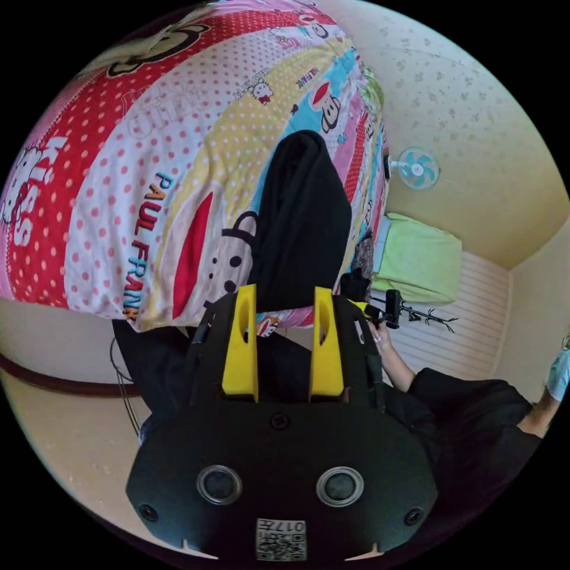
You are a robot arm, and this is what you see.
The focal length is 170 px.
Work out whether the point at column 166, row 301 or the point at column 174, row 176 is the more distant one. Answer in a sentence.
The point at column 166, row 301 is the farther one.
Work out whether the point at column 224, row 290 or the point at column 152, row 256 is the more distant one. Answer in a sentence.
The point at column 224, row 290 is the farther one.
Work out whether the point at column 156, row 293 or the point at column 155, row 225 is the more distant one. Answer in a sentence.
The point at column 156, row 293 is the farther one.
Checking: how far is the point at column 155, row 225 from the point at column 152, row 256 (mm)? Tell me briefly.
~42mm
distance from camera to the point at column 148, row 259 (mm)? Answer in a sentence.
I'd say 172mm.
How far off is the point at column 224, row 290 from the point at column 174, row 176 (mm)? Tell me briefly.
Somewhere around 204mm.
